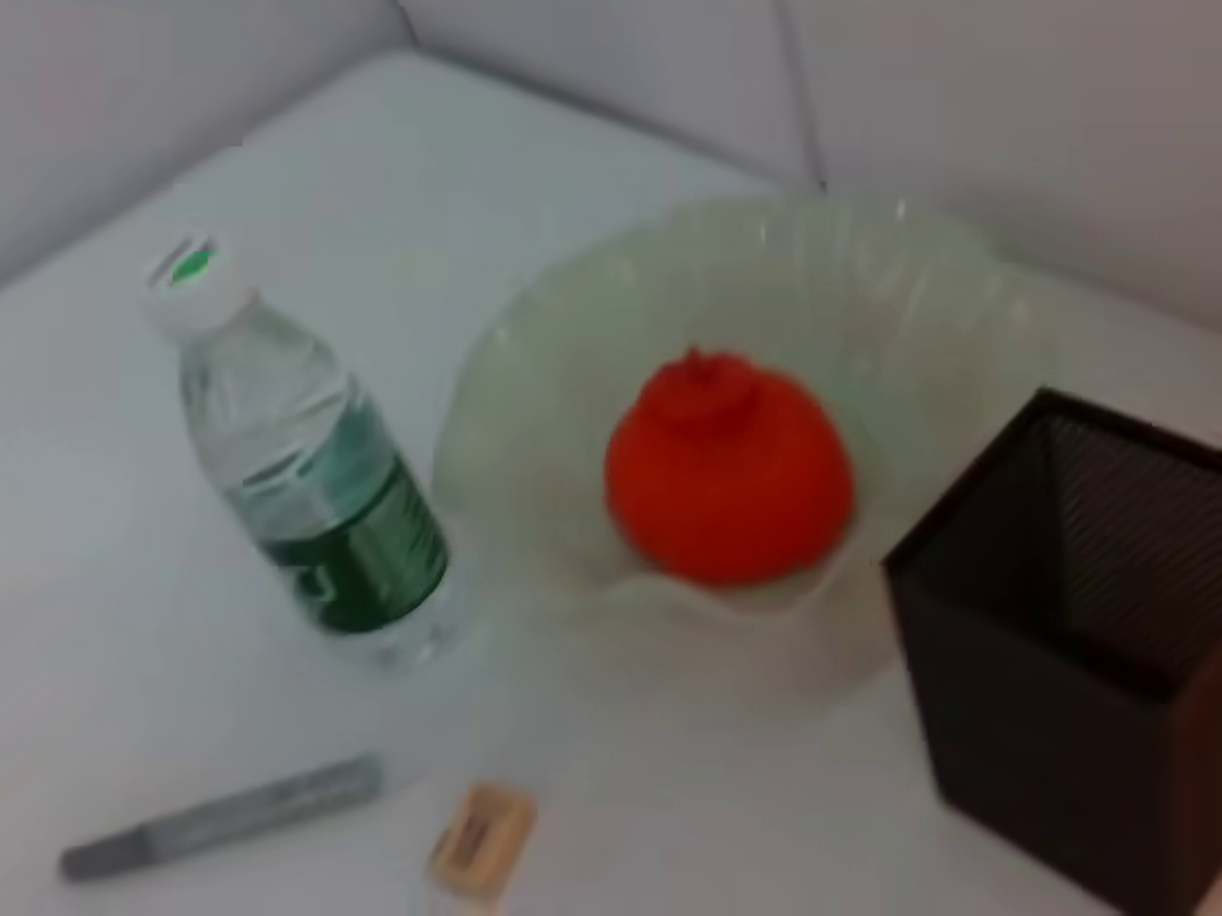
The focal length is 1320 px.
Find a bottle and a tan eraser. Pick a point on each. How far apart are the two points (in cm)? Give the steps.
Bottle: pixel (291, 440), depth ≈ 42.1 cm
Tan eraser: pixel (475, 855), depth ≈ 41.1 cm
Offset in the image plane ≈ 14.1 cm
Depth offset = 42.1 - 41.1 = 1.0 cm
Distance = sqrt(offset in the image plane^2 + depth offset^2) = sqrt(14.1^2 + 1.0^2) = 14.1 cm
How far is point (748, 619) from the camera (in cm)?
45.6
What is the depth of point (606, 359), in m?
0.54
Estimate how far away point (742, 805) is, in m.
0.41
